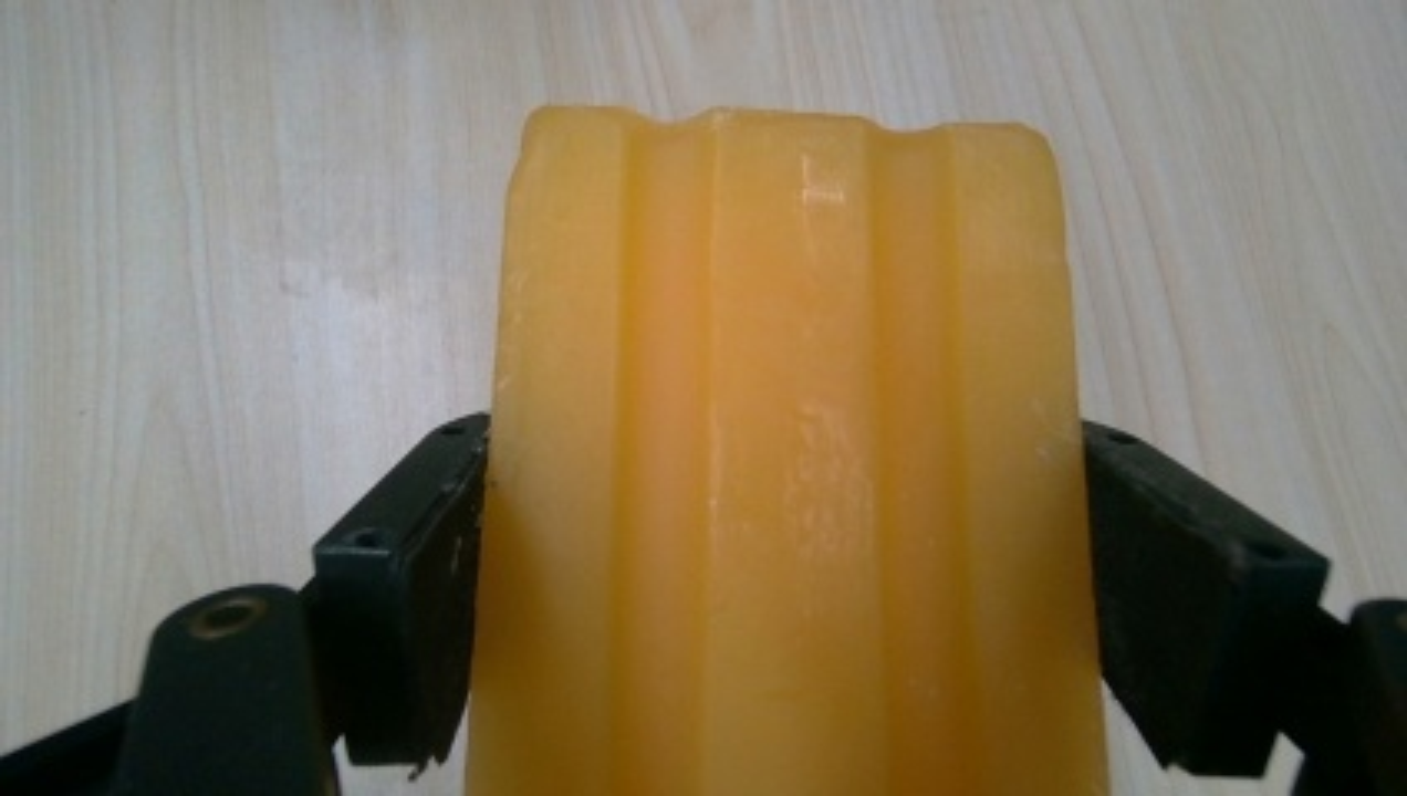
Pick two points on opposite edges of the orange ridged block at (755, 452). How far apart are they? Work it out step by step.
Real size ≈ 6.6 cm
Edges: (492, 452), (1080, 452)
Size in pixels = 1080 - 492 = 588 px
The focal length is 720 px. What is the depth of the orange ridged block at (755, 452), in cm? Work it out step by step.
Distance = focal length × real size / size in pixels = 720 × 6.6 / 588 = 8.1 cm
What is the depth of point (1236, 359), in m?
0.23
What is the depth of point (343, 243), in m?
0.21
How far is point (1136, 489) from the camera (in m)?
0.07
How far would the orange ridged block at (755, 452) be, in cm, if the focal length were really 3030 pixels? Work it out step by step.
Distance = focal length × real size / size in pixels = 3030 × 6.6 / 588 = 34.0 cm
